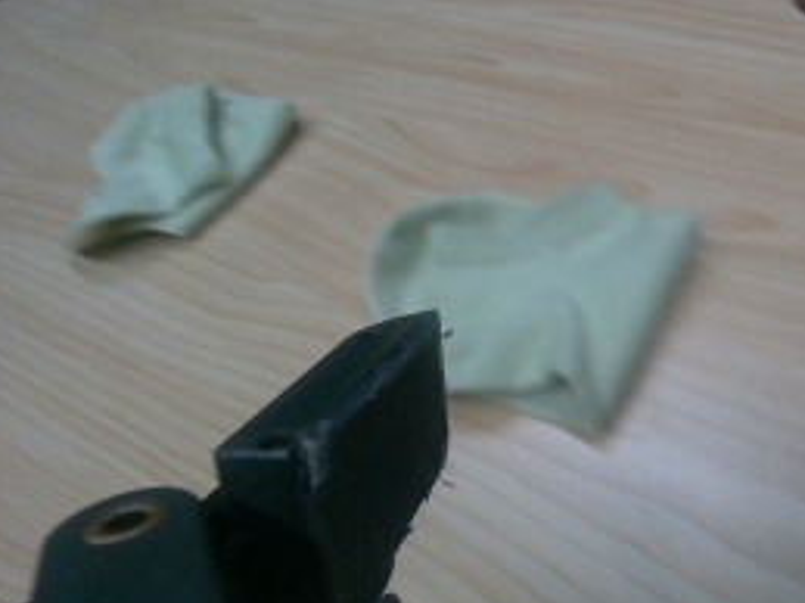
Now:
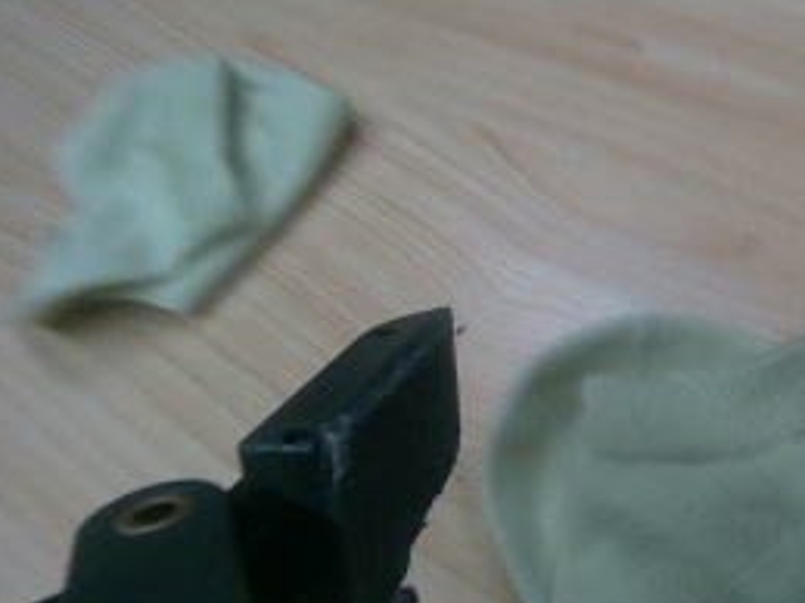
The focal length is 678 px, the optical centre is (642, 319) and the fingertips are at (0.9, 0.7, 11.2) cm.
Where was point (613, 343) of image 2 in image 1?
[449, 208]
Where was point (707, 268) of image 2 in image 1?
[523, 180]
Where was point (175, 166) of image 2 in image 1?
[174, 150]
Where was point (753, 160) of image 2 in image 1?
[562, 119]
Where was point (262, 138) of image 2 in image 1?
[234, 132]
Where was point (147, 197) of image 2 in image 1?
[155, 170]
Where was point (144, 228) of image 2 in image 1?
[153, 187]
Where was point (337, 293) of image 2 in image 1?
[285, 219]
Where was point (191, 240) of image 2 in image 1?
[185, 190]
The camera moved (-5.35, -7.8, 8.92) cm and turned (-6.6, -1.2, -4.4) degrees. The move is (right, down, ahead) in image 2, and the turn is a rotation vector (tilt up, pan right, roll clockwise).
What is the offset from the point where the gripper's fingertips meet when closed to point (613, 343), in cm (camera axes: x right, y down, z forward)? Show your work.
In image 1: (449, 208)
Lens distortion: small
Without the rotation = (449, 208) rotated by (6.6, 1.2, 4.4) degrees = (472, 112)
Shift in y = 112 - 343 = -231 px
Pixels from centre = 112 - 319 = -207 px
Depth = (focal length * move down - pixels from centre * move ahead) / shift = (678 * (-7.8) - (-207) * 8.92) / (-231) = (-5288.4 - (-1846.44)) / (-231) = -3441.96 / (-231) = 14.9 cm
Right of the camera = (x - centre x) * depth / focal length = (613 - 642) * 14.9 / 678 = -0.6 cm
Down from the camera = (y - centre y) * depth / focal length = (343 - 319) * 14.9 / 678 = 0.5 cm
Offset = (right, down, depth) - fingertips = (-0.6, 0.5, 14.9) - (0.9, 0.7, 11.2) = (-1.5, -0.2, 3.7) cm
Is that point where the fingertips would close? no
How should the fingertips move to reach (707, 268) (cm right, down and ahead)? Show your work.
In image 1: (523, 180)
Lens distortion: small
Without the rotation = (523, 180) rotated by (6.6, 1.2, 4.4) degrees = (548, 88)
Shift in y = 88 - 268 = -180 px
Pixels from centre = 88 - 319 = -231 px
Depth = (focal length * move down - pixels from centre * move ahead) / shift = (678 * (-7.8) - (-231) * 8.92) / (-180) = (-5288.4 - (-2060.52)) / (-180) = -3227.88 / (-180) = 17.9 cm
Right of the camera = (x - centre x) * depth / focal length = (707 - 642) * 17.9 / 678 = 1.7 cm
Down from the camera = (y - centre y) * depth / focal length = (268 - 319) * 17.9 / 678 = -1.3 cm
Offset = (right, down, depth) - fingertips = (1.7, -1.3, 17.9) - (0.9, 0.7, 11.2) = (0.8, -2.0, 6.7) cm
Is that point where the fingertips would close? no
